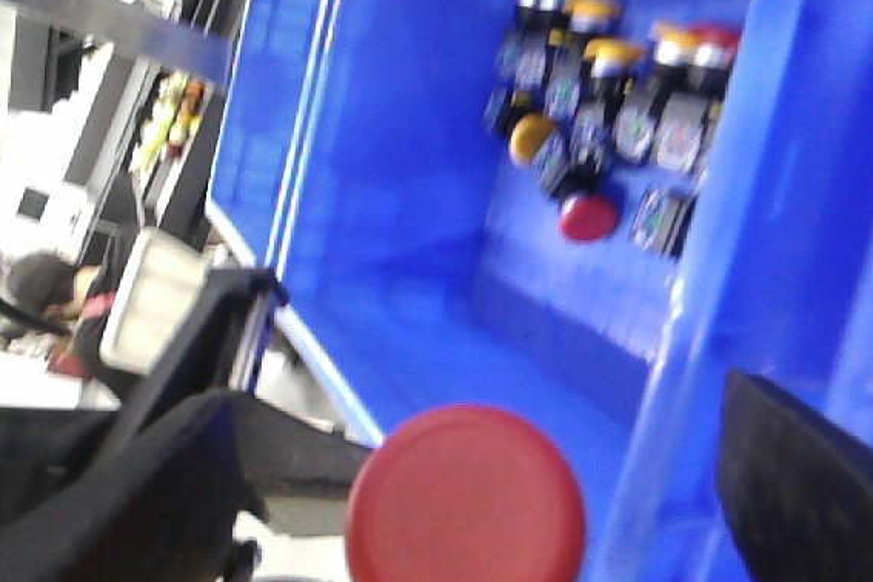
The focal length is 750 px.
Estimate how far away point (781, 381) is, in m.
0.200
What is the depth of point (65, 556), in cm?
7.3
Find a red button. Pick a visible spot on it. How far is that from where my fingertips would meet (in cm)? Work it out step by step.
Where the fingertips would meet: at (477, 439), depth ≈ 11.7 cm
Red button: at (464, 511), depth ≈ 10.4 cm
Forward = object depth − fingertip depth = 10.4 − 11.7 = -1.3 cm
Right of the fingertips ≈ -0.2 cm
Down from the fingertips ≈ 0.6 cm
Distance = √(forward² + right² + down²) = √((-1.3)² + (-0.2)² + 0.6²) = 1.4 cm
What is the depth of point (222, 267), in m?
0.207
